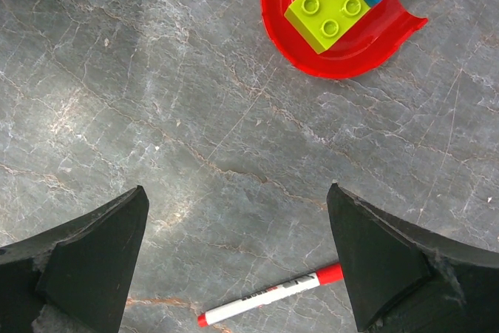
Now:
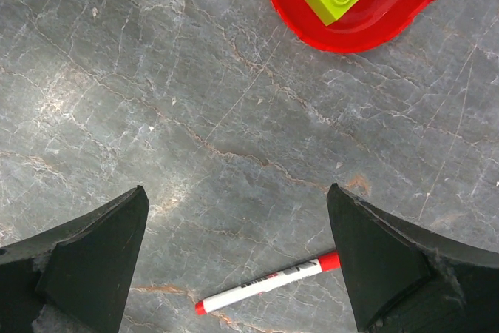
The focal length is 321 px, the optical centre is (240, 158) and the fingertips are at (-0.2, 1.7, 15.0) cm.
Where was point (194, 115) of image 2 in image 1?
[197, 135]
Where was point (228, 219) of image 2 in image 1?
[229, 234]
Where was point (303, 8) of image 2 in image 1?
[296, 38]
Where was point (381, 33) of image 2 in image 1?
[369, 60]
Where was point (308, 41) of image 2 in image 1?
[302, 67]
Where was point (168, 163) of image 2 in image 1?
[173, 181]
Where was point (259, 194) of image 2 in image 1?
[258, 210]
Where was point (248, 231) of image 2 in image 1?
[248, 245]
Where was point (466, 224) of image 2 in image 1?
[460, 239]
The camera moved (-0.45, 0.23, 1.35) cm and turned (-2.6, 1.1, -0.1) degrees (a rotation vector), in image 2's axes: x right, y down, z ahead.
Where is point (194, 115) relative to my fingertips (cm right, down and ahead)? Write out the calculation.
In image 1: (197, 135)
Lens distortion: small
Without the rotation = (197, 135) rotated by (2.6, -1.1, 0.1) degrees = (191, 120)
Parallax in y = 120 - 115 = 5 px, too small to triangulate
Depth by eye ≈ 21.6 cm
Right of the camera = (x - centre x) * depth / focal length = (194 - 240) * 21.6 / 321 = -3.1 cm
Down from the camera = (y - centre y) * depth / focal length = (115 - 158) * 21.6 / 321 = -2.9 cm
From the fingertips = (right, down, depth) - fingertips = (-3.1, -2.9, 21.6) - (-0.2, 1.7, 15.0) = (-2.9, -4.6, 6.6) cm
Would the fingertips close on that exact spot? no
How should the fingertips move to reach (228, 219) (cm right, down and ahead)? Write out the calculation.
In image 1: (229, 234)
Lens distortion: small
Without the rotation = (229, 234) rotated by (2.6, -1.1, 0.1) degrees = (223, 219)
Parallax in x = 223 - 228 = -5 px, too small to triangulate
Depth by eye ≈ 23.4 cm
Right of the camera = (x - centre x) * depth / focal length = (228 - 240) * 23.4 / 321 = -0.9 cm
Down from the camera = (y - centre y) * depth / focal length = (219 - 158) * 23.4 / 321 = 4.4 cm
From the fingertips = (right, down, depth) - fingertips = (-0.9, 4.4, 23.4) - (-0.2, 1.7, 15.0) = (-0.7, 2.7, 8.4) cm
Would the fingertips close on that exact spot? no
